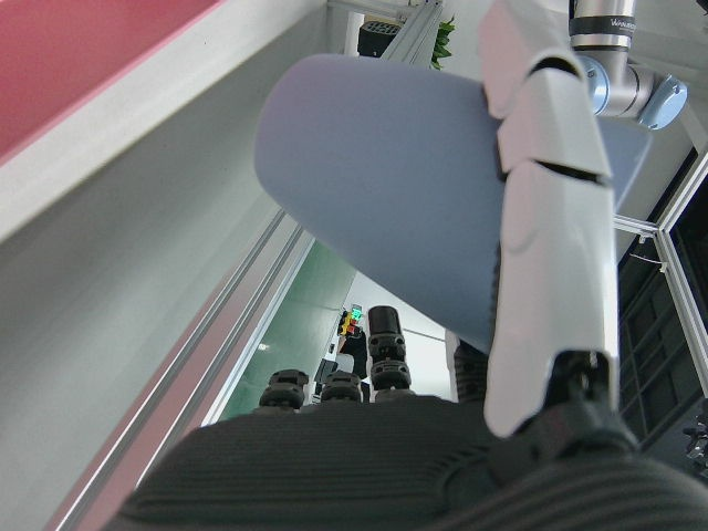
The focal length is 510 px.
In this image, the depth of the spot at pixel (459,198) is roughly 5 inches.
From the lens, the spot at pixel (435,111) is about 5 inches away.
The spot at pixel (600,272) is at a depth of 3 inches.
In camera coordinates, the spot at pixel (370,122) has a depth of 5 inches.
